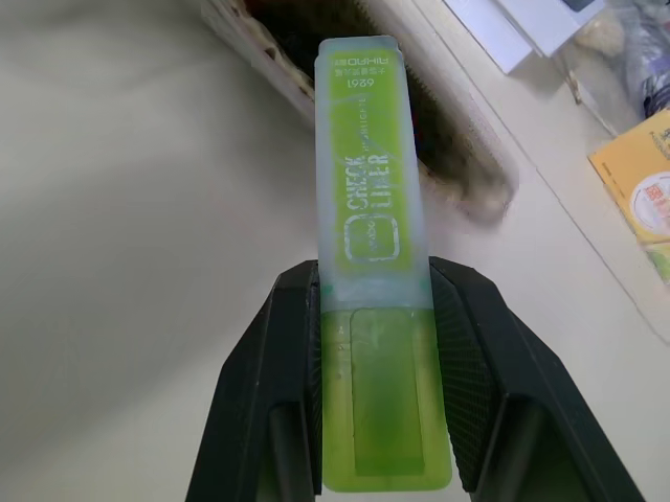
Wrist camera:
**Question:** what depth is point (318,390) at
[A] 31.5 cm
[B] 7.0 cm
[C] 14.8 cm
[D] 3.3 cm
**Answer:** [B] 7.0 cm

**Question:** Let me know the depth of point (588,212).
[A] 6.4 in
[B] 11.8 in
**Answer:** [B] 11.8 in

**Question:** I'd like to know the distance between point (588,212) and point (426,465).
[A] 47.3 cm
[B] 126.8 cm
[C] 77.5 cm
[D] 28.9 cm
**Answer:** [D] 28.9 cm

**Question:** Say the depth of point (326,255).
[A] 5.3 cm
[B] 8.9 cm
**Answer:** [B] 8.9 cm

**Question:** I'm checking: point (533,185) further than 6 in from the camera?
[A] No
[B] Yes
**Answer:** [B] Yes

